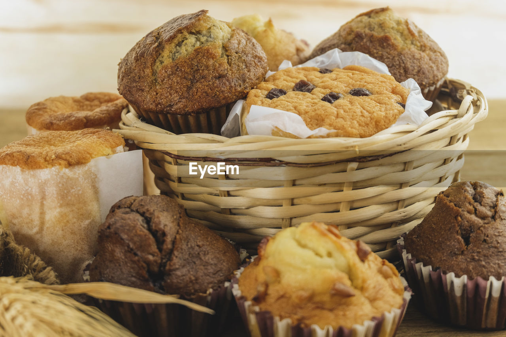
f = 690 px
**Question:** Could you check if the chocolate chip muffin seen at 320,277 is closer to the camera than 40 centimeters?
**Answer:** yes

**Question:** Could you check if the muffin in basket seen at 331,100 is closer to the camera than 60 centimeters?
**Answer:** yes

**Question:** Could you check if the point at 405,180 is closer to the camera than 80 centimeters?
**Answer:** yes

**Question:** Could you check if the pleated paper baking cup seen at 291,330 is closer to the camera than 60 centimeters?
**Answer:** yes

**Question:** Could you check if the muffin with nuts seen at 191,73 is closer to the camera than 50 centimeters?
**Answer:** yes

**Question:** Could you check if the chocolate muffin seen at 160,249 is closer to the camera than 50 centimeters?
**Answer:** yes

